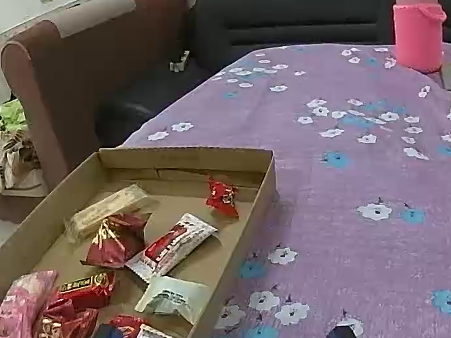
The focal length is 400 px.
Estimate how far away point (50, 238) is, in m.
0.372
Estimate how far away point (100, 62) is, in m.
1.400
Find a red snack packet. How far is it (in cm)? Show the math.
Location: (118, 240)
Endpoints: (94, 237), (144, 243)
Size in the image = √((144 - 94)² + (243 - 237)²) = 50 px
Physical size ≈ 4.2 cm
Distance from the camera = focal length × physical size / size in the image = 400 × 4.2 / 50 = 33.6 cm
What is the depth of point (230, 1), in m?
1.514
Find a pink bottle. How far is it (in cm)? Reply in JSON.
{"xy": [418, 17], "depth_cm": 48.4}
